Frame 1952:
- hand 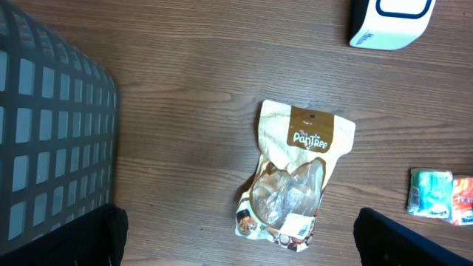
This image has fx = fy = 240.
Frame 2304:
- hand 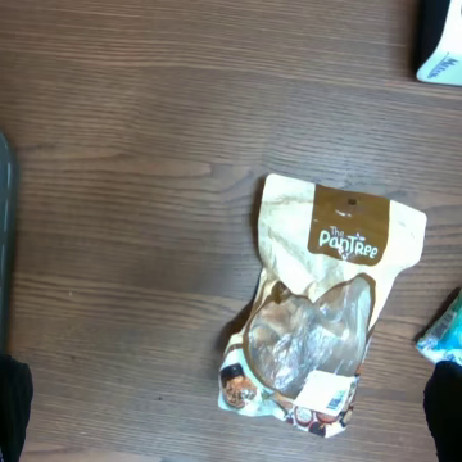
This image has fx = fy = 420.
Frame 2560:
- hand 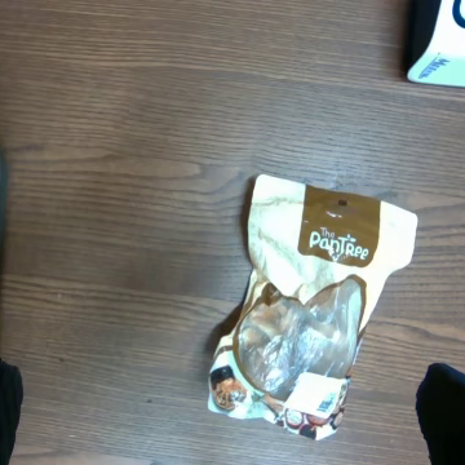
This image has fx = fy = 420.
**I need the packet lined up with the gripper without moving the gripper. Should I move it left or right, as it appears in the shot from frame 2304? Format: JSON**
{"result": "left"}

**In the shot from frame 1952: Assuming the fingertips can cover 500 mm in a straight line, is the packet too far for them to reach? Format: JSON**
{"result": false}

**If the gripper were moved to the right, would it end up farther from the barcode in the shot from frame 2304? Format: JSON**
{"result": false}

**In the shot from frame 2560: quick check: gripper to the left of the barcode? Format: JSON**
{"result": true}

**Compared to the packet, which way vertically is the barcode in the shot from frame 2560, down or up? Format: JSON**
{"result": "down"}

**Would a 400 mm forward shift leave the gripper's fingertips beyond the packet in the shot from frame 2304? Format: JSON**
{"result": true}

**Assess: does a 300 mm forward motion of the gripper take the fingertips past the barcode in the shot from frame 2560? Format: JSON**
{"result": true}

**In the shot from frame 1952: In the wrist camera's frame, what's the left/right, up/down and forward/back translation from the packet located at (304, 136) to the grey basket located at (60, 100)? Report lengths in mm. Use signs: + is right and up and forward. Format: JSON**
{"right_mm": -266, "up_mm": 35, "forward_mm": -128}

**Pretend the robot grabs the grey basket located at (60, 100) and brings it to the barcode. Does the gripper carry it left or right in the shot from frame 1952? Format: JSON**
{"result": "right"}

